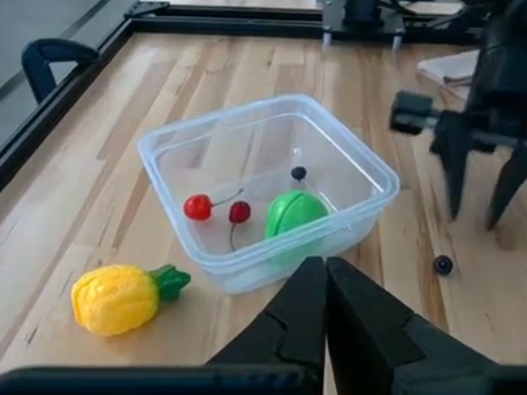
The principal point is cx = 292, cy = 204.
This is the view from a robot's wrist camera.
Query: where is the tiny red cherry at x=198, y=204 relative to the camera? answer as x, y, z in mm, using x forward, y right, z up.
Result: 382, -82, 0
